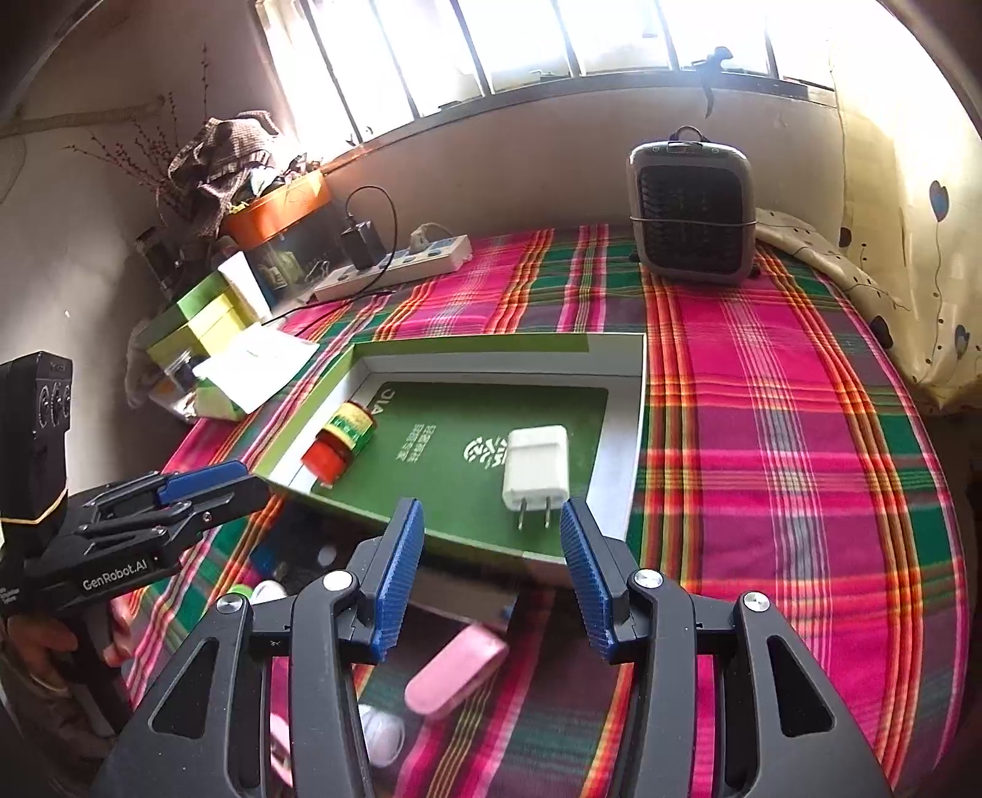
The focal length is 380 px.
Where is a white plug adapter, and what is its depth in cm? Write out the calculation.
Position in the image: (536, 467)
Opposite edges: (503, 478), (569, 477)
Size in pixels = √((569 − 503)² + (478 − 477)²) = 66 px
Actual size ≈ 3.3 cm
Distance from the camera = focal length × actual size ÷ size in pixels = 380 × 3.3 ÷ 66 = 19.0 cm
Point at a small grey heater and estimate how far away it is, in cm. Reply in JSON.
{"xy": [691, 212], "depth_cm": 25.8}
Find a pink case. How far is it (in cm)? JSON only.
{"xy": [458, 670], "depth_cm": 12.5}
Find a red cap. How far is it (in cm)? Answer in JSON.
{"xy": [325, 463], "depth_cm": 23.5}
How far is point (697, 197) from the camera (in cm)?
24.6
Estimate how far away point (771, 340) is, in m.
0.227
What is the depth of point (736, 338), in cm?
24.0
